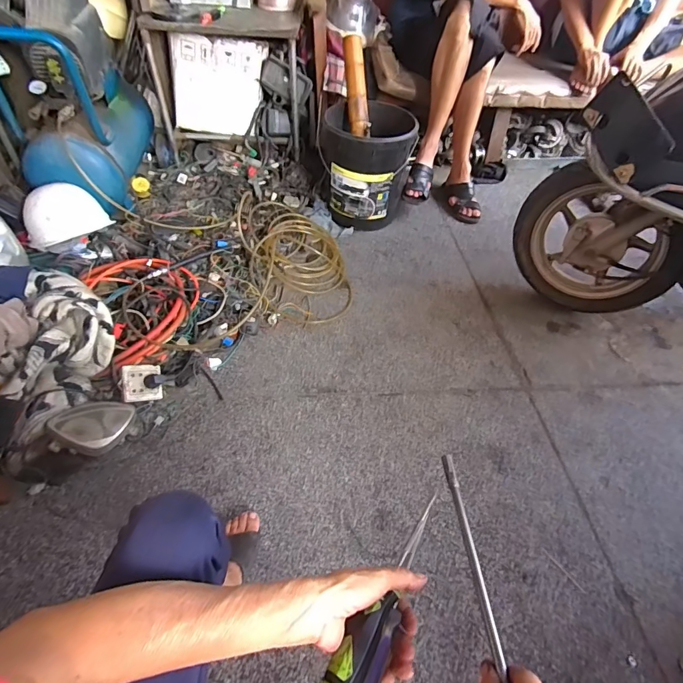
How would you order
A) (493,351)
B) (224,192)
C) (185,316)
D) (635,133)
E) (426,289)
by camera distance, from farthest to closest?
1. (224,192)
2. (426,289)
3. (493,351)
4. (185,316)
5. (635,133)

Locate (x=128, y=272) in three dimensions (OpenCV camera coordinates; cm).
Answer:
(-61.1, -19.8, 118.0)

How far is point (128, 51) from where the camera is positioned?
5.194 feet

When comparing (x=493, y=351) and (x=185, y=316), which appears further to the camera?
(x=493, y=351)

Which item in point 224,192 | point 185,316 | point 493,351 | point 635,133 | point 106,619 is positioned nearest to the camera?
point 106,619

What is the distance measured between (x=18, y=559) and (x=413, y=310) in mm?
1100

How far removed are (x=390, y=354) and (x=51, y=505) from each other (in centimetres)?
85.1

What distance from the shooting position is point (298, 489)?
35.39 inches

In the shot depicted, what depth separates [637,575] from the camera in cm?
82.9

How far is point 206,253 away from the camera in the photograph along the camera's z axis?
126.6 centimetres

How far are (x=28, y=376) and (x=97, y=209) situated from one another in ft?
2.05

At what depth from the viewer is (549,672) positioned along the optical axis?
0.72m

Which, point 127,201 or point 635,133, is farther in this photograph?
point 127,201

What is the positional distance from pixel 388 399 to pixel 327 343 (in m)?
0.24

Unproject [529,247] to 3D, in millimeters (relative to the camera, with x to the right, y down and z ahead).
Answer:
(569, -283, 1244)

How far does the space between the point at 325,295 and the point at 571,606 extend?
0.95m

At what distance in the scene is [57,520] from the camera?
839mm

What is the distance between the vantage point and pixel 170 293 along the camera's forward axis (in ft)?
3.61

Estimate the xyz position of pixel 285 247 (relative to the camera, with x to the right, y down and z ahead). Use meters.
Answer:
(-0.189, -0.314, 1.378)

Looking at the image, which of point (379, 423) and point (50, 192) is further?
point (50, 192)

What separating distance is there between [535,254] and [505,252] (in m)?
0.24

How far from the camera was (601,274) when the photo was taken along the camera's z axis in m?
1.22

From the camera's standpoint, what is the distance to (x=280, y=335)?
46.05 inches
